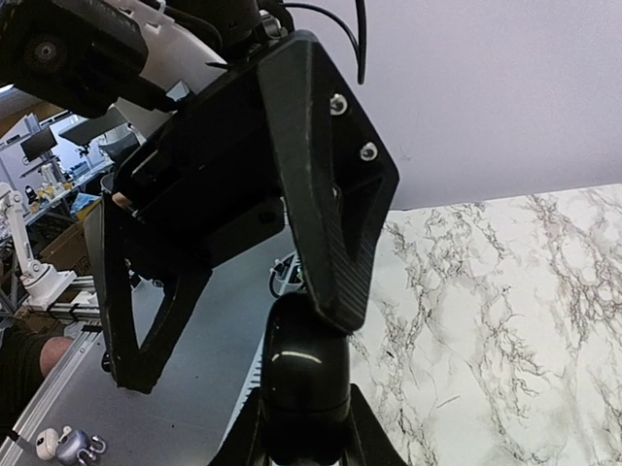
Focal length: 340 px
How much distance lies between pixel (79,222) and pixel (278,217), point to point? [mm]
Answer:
2941 mm
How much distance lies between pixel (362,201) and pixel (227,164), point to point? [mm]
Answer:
57 mm
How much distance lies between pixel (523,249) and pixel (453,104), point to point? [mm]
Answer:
305 mm
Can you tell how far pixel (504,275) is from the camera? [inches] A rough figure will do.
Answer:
17 in
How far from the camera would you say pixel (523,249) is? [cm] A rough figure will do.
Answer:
45 cm
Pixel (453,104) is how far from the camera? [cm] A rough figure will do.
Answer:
57 cm
